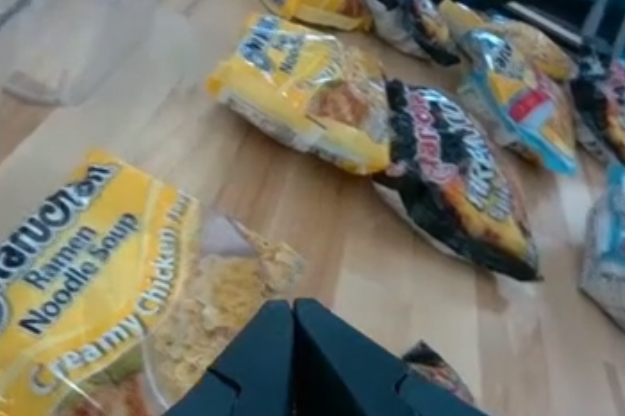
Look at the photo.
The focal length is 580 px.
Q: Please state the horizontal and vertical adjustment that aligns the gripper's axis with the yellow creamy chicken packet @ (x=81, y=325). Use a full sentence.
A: To center the yellow creamy chicken packet @ (x=81, y=325) on the tool axis, the gripper moves 6.2 cm to the left and 4.1 cm down.
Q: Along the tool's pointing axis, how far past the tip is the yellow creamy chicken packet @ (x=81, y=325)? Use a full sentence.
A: For the fingertips to be even with the yellow creamy chicken packet @ (x=81, y=325), the arm must advance 7.3 cm.
